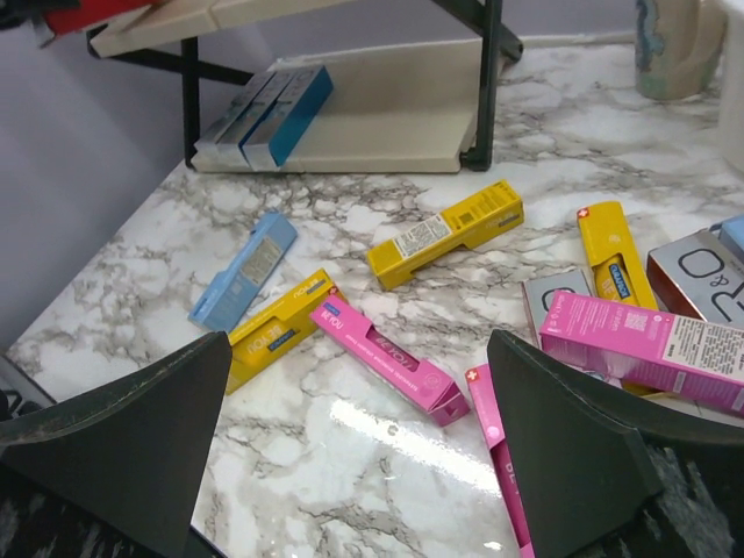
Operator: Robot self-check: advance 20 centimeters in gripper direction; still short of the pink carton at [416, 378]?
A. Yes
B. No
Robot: B.
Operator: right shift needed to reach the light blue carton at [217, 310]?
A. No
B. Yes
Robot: A.
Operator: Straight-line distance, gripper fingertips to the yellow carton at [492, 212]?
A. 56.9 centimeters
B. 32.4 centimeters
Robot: B.
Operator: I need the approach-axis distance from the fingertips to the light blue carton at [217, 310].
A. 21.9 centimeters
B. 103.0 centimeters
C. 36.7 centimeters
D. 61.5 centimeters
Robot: A.
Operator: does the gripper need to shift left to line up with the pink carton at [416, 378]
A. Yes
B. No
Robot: B.
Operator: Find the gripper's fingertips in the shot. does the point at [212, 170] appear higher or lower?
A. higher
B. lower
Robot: A.
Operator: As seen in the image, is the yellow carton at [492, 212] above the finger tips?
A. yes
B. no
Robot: A.
